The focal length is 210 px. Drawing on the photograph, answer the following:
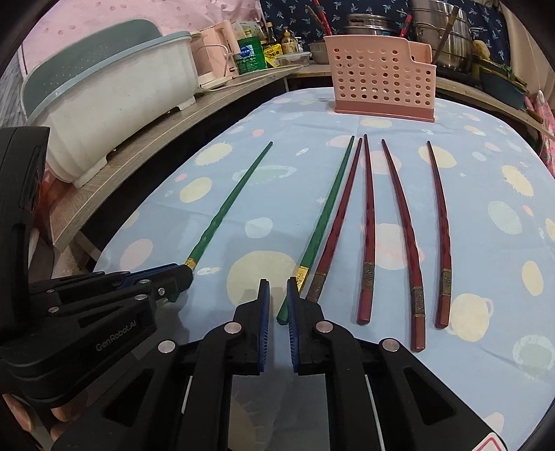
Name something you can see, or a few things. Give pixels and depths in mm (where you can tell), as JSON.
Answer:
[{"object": "white tub", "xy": [114, 90]}, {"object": "holder", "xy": [382, 76], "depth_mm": 245}]

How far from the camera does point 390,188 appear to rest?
0.585ft

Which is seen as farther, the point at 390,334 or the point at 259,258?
the point at 259,258

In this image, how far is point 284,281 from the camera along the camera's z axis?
0.14 m

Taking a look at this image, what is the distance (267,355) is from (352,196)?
144 millimetres

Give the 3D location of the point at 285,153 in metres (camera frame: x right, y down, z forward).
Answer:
(0.009, -0.100, 0.257)

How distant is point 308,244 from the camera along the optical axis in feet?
0.52

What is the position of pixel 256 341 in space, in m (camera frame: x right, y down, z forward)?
(-0.008, 0.040, 0.073)

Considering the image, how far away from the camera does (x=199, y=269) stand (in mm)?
165

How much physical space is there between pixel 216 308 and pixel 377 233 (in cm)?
12.8

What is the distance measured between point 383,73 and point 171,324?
0.42 meters

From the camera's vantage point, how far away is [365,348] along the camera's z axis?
6.9 centimetres

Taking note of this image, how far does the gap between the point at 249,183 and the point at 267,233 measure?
0.263 feet

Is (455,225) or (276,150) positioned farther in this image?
(276,150)

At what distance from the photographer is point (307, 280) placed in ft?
0.46

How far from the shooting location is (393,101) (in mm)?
270

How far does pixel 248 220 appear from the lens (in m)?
0.19

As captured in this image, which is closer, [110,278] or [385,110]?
[110,278]
